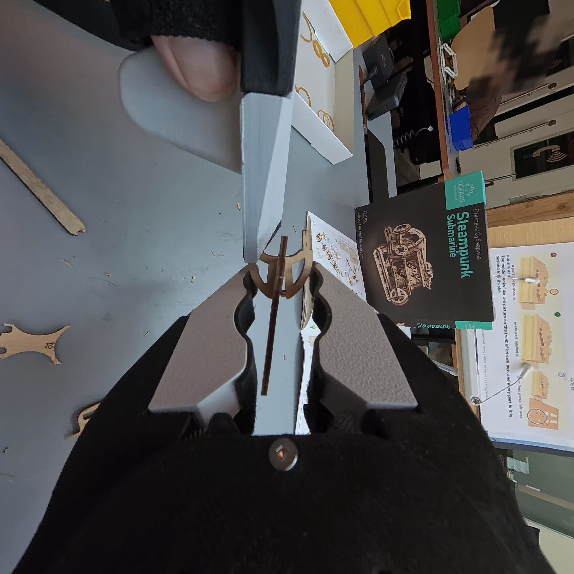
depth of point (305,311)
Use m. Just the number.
0.286
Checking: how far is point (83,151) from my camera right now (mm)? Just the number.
145
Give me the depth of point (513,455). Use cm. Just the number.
348.2
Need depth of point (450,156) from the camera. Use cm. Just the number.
151.1
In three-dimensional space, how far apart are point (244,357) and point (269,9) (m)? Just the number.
0.094
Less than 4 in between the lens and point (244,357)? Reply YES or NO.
YES
